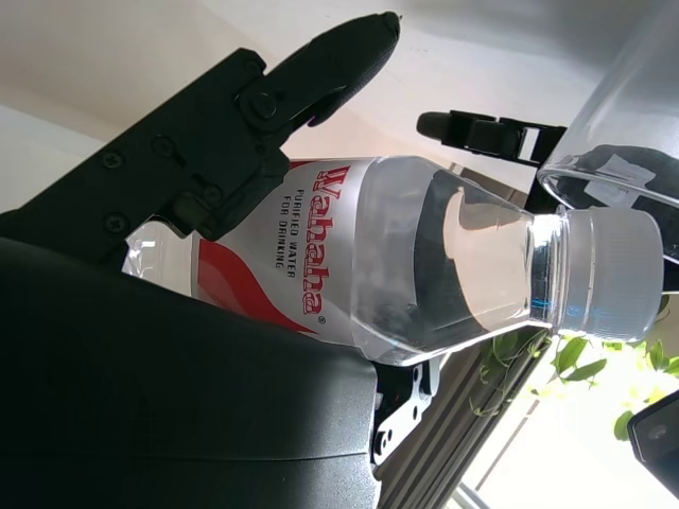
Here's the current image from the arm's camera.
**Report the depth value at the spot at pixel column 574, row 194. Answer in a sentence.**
It's roughly 133 mm from the lens.

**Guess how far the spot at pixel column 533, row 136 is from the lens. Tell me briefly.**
Looks like 253 mm.

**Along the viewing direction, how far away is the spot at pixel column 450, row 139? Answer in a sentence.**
It's about 276 mm away.

